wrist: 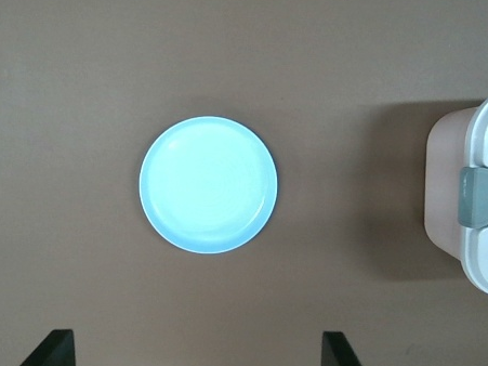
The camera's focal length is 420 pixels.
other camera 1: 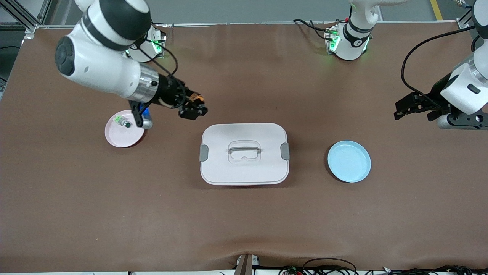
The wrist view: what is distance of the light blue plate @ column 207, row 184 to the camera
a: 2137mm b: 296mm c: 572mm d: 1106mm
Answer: c
